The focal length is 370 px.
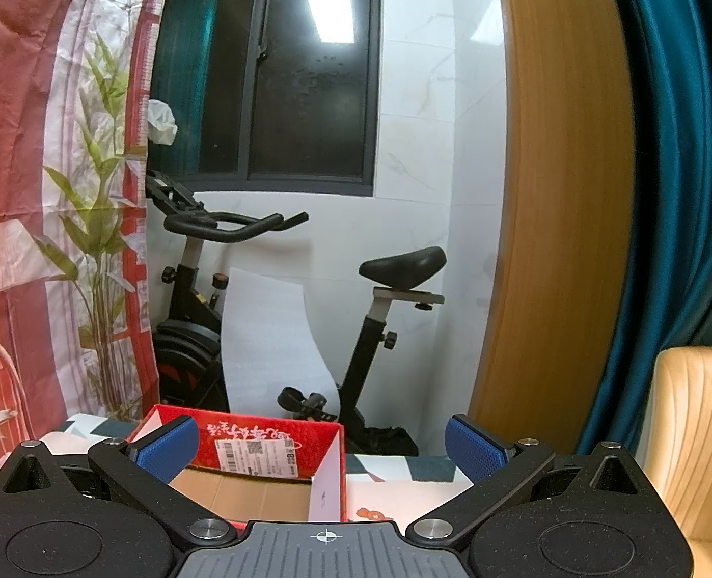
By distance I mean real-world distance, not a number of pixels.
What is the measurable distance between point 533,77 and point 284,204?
92.5 cm

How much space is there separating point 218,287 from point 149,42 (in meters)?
0.772

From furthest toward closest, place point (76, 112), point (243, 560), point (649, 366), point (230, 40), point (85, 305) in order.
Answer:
point (230, 40) > point (85, 305) > point (649, 366) > point (76, 112) > point (243, 560)

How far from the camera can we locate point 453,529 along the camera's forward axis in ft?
0.178

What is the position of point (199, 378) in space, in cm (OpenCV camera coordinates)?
(-48.9, 27.6, 110.4)

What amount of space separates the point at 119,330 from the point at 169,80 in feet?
4.049

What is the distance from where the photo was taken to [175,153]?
1.428 m

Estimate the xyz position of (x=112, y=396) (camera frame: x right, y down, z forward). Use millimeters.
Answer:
(-614, 261, 796)

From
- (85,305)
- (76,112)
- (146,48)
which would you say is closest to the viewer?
(76,112)

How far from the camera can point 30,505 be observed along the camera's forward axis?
4.1 centimetres

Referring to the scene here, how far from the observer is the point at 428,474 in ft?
2.074

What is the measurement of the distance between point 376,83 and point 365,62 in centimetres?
11.1

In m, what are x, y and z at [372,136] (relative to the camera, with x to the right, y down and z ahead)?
(0.071, -0.584, 1.381)

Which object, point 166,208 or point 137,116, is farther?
point 166,208

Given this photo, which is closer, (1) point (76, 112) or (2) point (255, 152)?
(1) point (76, 112)

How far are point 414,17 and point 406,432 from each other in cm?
160.5

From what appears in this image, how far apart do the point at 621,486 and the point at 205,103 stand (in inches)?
68.68

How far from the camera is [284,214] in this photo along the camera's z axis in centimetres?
131.5

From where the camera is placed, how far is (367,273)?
105.8cm

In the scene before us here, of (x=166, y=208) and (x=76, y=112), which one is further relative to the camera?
(x=166, y=208)

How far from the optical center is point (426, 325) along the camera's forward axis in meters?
1.370

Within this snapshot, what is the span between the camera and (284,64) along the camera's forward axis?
1351 millimetres

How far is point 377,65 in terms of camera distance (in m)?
1.334
